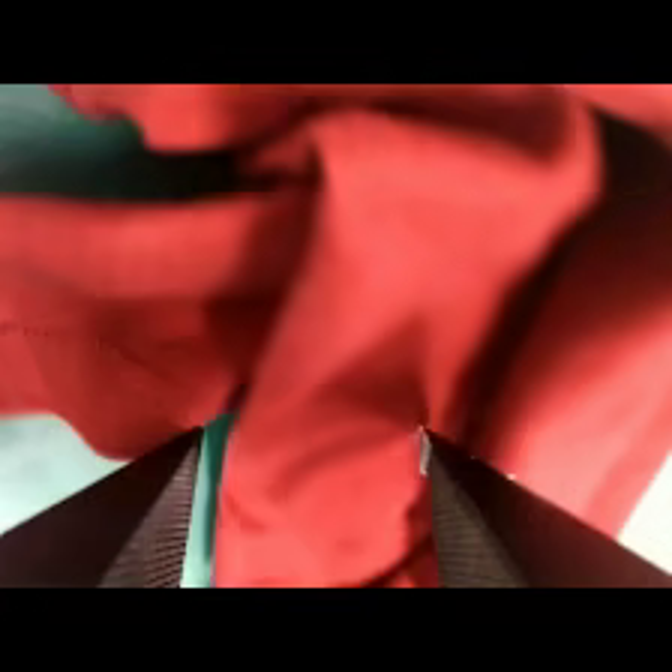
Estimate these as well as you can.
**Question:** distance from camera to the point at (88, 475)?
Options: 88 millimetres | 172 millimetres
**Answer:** 172 millimetres

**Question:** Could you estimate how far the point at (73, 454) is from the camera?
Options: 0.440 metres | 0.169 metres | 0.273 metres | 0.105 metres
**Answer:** 0.169 metres

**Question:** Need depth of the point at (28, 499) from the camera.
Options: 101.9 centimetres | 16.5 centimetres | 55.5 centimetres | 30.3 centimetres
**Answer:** 16.5 centimetres

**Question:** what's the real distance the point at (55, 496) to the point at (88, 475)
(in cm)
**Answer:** 0.9 centimetres.

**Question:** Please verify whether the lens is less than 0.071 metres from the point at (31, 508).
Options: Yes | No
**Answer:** No

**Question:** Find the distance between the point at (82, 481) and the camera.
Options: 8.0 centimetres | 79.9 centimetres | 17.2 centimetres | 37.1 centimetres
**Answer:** 17.2 centimetres

